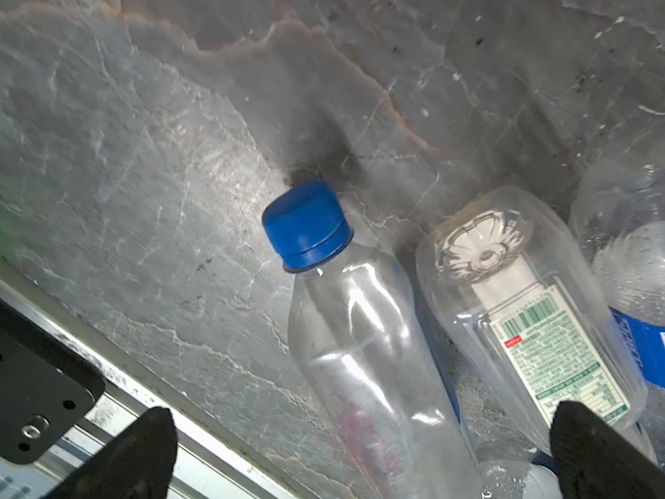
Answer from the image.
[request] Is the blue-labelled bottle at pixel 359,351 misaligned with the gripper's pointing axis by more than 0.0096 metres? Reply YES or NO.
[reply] YES
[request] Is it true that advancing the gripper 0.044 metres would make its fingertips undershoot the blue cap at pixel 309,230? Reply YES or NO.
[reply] YES
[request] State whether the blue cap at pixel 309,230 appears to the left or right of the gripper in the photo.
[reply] left
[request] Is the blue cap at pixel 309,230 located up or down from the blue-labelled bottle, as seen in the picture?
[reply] up
